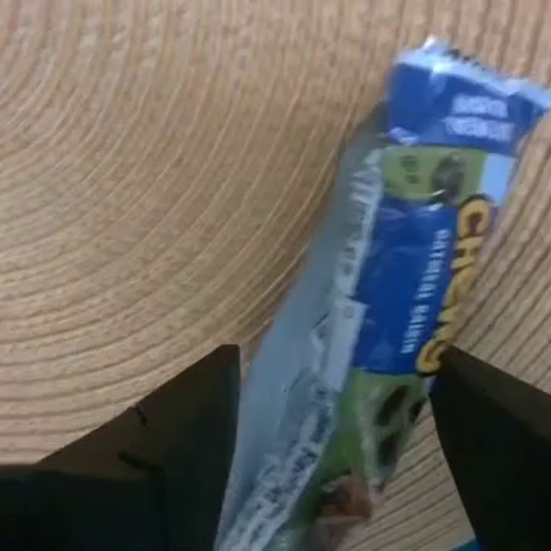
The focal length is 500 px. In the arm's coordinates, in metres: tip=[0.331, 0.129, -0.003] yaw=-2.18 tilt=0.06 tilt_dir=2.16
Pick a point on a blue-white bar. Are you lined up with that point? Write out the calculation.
Blue-white bar: pixel (410, 331)
Where the gripper would land: (336, 364)
Error right in the picture: about 0.010 m
Error up in the picture: about 0.021 m
Picture right, in the arm's axes = (cos(yaw), sin(yaw)) = (cos(-2.18), sin(-2.18)) = (-0.572, -0.820)
Picture up, in the arm's axes = (-sin(yaw), cos(yaw)) = (0.820, -0.572)
Move = error right * picture right + error up * picture up = 0.010 * (-0.572, -0.820) + 0.021 * (0.820, -0.572) = (0.011, -0.020) m
Goal = tip + move = (0.331, 0.129) + (0.011, -0.020) = (0.342, 0.109) m
Distance to move = sqrt(0.011^2 + (-0.020)^2) = 0.023 m
Lined up (within 0.02 m)? 0.023 >= 0.02, so no
